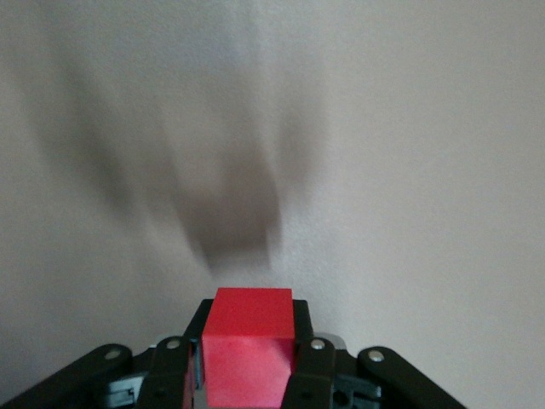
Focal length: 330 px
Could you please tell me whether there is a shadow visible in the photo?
Yes, there is a dark, blurry shadow on the surface.
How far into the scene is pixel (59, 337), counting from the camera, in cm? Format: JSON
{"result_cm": 19.9}
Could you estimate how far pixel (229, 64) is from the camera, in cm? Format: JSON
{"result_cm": 15.8}
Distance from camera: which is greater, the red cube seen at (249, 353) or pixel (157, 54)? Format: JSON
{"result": "pixel (157, 54)"}
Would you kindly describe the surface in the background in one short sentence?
It is a plain, light grey surface with soft shadows falling across it.
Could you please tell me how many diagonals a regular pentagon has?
A regular pentagon has five diagonals.
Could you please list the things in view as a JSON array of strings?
["red block", "black gripper with metal screws", "plain light grey surface"]
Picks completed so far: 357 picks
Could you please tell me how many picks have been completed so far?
357 picks
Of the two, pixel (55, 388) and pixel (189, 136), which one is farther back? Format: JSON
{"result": "pixel (189, 136)"}
